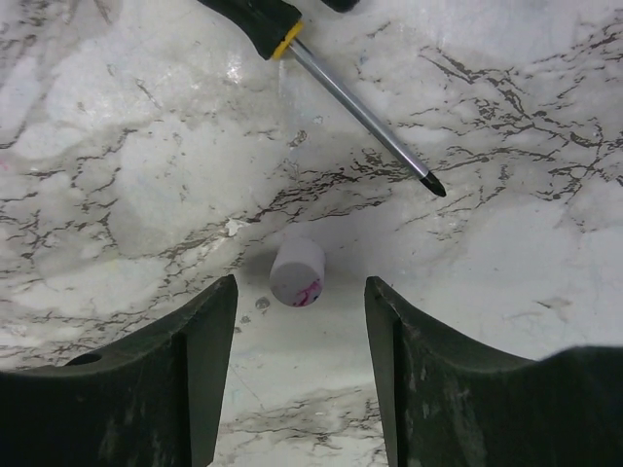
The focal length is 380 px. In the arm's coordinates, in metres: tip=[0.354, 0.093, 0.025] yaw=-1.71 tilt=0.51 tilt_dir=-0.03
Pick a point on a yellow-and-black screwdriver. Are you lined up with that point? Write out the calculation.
Yellow-and-black screwdriver: pixel (271, 23)
Where the gripper would land: (299, 286)
Gap right in the picture ≈ -0.005 m
Gap up in the picture ≈ 0.090 m
Picture right, in the arm's axes = (cos(yaw), sin(yaw)) = (cos(-1.71), sin(-1.71)) = (-0.139, -0.990)
Picture up, in the arm's axes = (-sin(yaw), cos(yaw)) = (0.990, -0.139)
Move = gap right * picture right + gap up * picture up = -0.005 * (-0.139, -0.990) + 0.090 * (0.990, -0.139) = (0.090, -0.008) m
Target = tip + move = (0.354, 0.093) + (0.090, -0.008) = (0.444, 0.085) m
Length of the move = sqrt(0.090^2 + (-0.008)^2) = 0.090 m
Lined up (within 0.02 m)? 0.090 >= 0.02, so no
